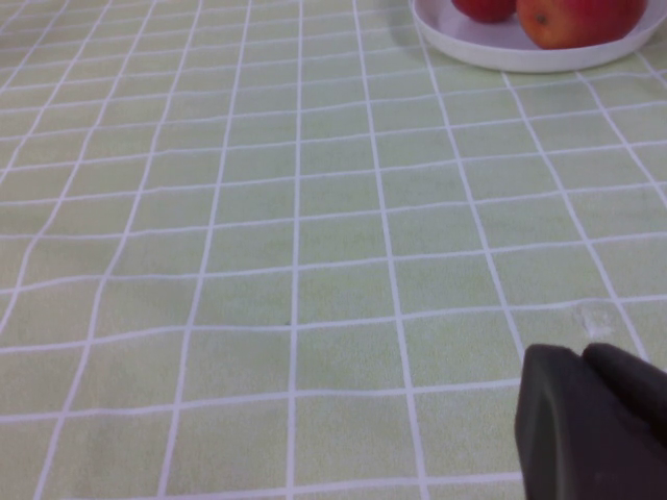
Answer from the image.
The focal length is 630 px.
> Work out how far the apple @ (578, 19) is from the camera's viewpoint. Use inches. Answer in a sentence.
From the viewpoint of this photo, the apple @ (578, 19) is 15.8 in away.
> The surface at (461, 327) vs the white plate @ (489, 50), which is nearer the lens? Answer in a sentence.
Of the surface at (461, 327) and the white plate @ (489, 50), the shallower in depth is the surface at (461, 327).
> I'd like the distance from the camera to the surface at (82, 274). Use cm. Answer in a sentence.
Measured from the camera, the surface at (82, 274) is 33.1 cm away.
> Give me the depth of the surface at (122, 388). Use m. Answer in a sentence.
The surface at (122, 388) has a depth from the camera of 0.273 m.
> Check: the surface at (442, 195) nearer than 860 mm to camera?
Yes.
